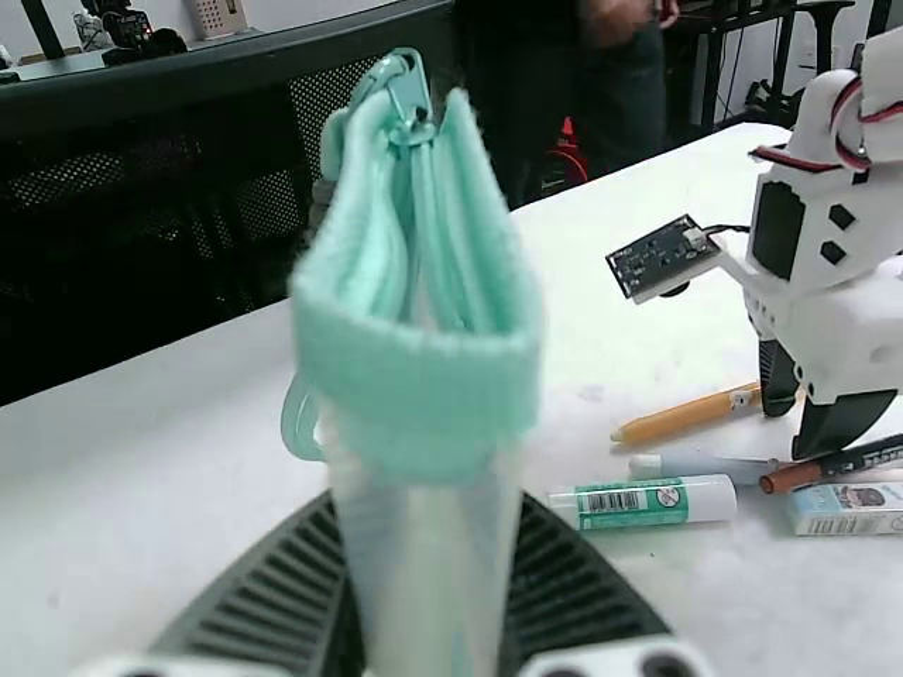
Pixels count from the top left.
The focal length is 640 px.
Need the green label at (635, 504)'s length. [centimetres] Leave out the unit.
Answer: 5
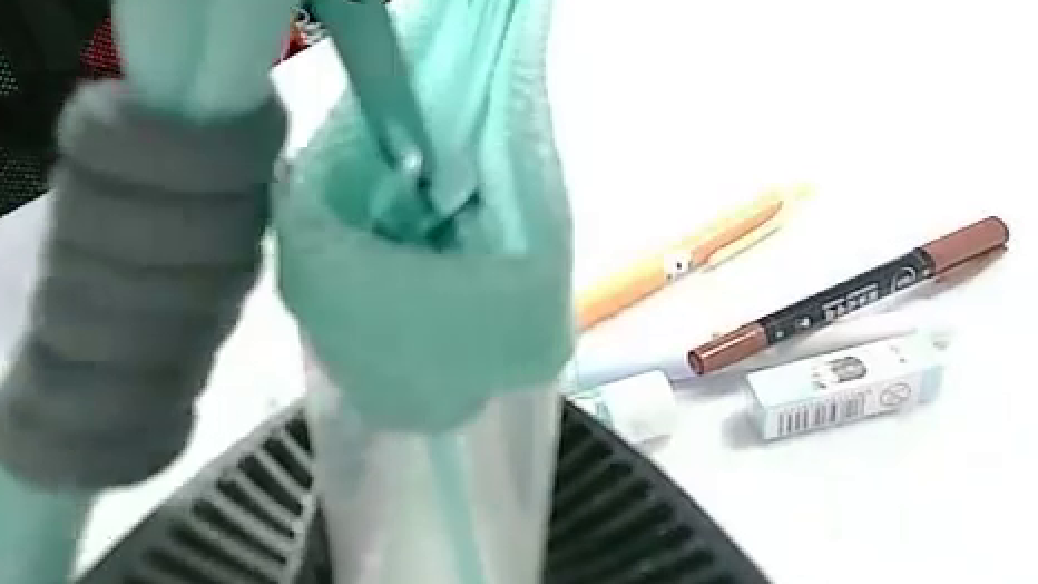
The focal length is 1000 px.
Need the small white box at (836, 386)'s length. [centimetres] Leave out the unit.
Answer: 6
